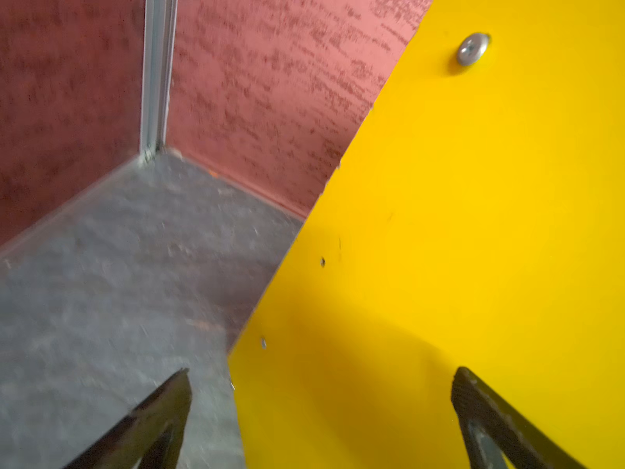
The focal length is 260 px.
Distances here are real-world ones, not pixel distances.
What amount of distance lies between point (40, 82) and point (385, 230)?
44.4 cm

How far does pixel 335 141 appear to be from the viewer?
0.535 m

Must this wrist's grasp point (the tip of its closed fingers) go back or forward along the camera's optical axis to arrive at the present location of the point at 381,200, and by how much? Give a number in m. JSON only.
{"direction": "forward", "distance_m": 0.057}

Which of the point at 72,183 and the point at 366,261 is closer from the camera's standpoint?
the point at 366,261

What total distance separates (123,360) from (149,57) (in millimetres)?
462

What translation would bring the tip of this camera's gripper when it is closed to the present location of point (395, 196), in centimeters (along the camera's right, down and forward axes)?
(4.3, -7.0, 4.9)

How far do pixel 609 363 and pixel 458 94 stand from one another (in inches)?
4.42

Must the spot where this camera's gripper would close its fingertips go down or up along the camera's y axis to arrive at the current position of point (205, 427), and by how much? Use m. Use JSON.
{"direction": "down", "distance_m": 0.163}

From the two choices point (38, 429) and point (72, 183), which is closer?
point (38, 429)

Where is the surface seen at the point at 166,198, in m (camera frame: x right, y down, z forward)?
(-0.270, -0.062, 0.498)

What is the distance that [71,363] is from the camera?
0.305 meters

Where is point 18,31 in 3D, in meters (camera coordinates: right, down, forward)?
(-0.306, -0.198, 0.285)

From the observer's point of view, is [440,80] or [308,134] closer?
[440,80]

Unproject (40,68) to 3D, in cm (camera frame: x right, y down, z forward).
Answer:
(-32.0, -18.3, 32.1)

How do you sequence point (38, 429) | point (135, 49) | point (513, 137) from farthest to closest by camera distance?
1. point (135, 49)
2. point (38, 429)
3. point (513, 137)

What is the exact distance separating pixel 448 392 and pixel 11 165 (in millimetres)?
510

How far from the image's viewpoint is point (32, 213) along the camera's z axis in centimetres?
40.3

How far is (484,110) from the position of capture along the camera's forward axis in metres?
0.114

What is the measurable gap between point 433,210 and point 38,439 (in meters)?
0.398

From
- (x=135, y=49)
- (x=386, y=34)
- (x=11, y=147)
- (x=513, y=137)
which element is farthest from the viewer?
(x=135, y=49)

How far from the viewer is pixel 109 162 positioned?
0.516 meters

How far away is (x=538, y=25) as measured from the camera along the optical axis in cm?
10.3

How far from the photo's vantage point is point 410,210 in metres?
0.136

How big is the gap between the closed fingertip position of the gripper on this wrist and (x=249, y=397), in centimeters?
25.6

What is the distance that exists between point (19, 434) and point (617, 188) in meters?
0.457

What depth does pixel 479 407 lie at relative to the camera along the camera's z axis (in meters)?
0.077

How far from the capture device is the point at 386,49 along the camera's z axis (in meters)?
0.423
